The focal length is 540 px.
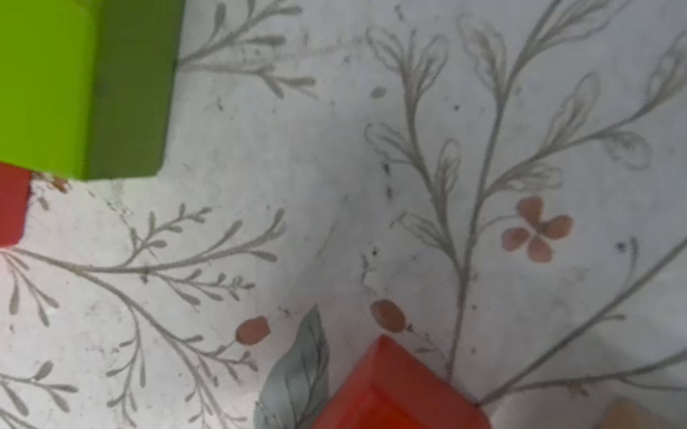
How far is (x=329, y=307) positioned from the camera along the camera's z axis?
0.12 metres

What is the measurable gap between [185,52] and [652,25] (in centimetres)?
8.9

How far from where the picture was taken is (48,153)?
93mm

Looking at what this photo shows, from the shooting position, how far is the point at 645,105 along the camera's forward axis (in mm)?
106

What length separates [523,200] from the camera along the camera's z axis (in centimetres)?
11.0

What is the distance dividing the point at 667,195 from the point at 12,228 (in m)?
0.14

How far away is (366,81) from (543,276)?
0.05 meters

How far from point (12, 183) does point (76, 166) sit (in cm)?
3.8

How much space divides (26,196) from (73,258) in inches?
0.66

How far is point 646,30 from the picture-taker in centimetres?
10.6

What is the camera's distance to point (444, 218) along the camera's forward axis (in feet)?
0.37

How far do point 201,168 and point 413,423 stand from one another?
0.222ft

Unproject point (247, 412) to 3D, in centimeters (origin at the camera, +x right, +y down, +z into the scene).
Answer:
(-2.3, 4.4, 12.3)

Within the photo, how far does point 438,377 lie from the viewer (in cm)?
11.5

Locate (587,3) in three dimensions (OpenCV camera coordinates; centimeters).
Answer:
(4.3, -3.4, 10.7)

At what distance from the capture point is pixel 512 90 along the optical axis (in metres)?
0.11

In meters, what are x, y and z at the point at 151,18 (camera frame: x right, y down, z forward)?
(-0.036, -0.033, 0.105)

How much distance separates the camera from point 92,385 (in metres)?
0.13
